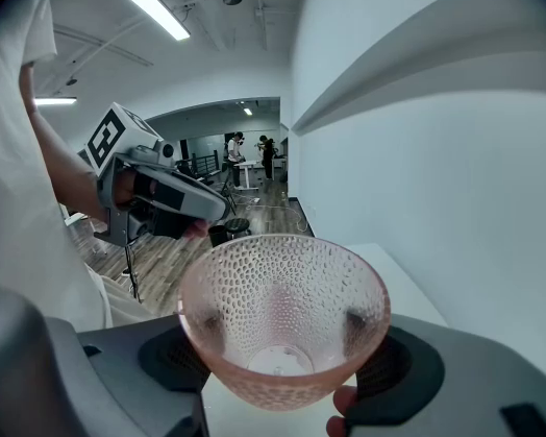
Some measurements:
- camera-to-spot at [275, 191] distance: 4.2m
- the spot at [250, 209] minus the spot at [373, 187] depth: 2.5m
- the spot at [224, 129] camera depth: 4.6m
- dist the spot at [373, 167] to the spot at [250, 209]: 2.6m
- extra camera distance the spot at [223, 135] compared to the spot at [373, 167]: 4.0m
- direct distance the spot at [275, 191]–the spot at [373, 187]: 3.6m
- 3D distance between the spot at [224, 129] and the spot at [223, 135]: 0.2m
